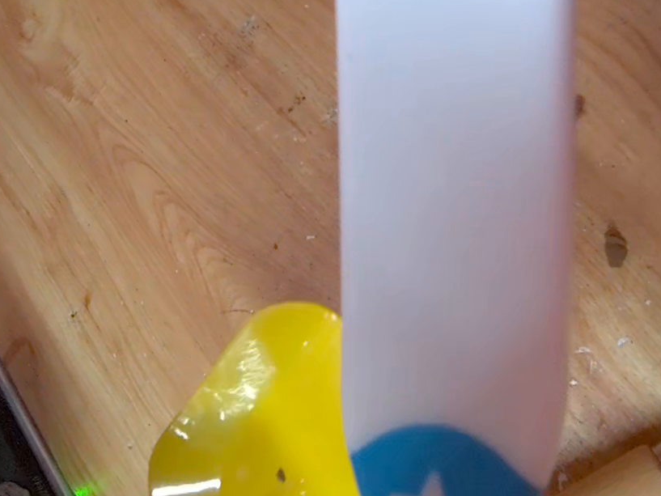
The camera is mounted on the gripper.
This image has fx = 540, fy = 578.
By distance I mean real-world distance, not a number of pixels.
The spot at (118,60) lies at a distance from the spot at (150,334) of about 15 centimeters.
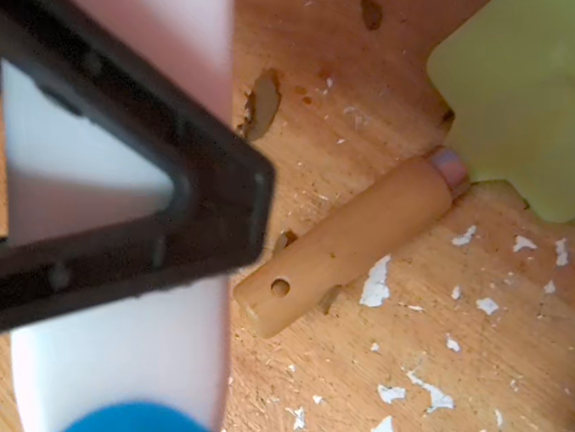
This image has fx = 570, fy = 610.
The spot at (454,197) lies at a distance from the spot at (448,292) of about 3 centimeters.
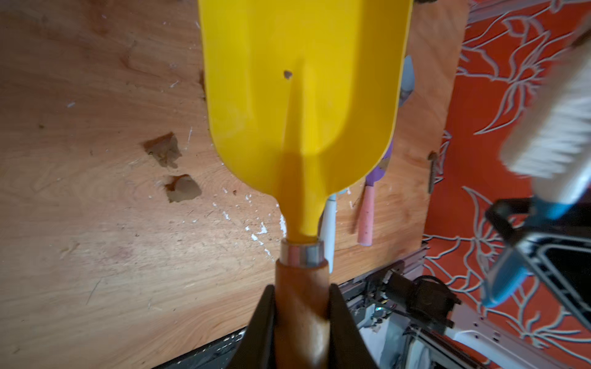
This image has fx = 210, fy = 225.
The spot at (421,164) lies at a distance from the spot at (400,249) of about 23 centimeters.
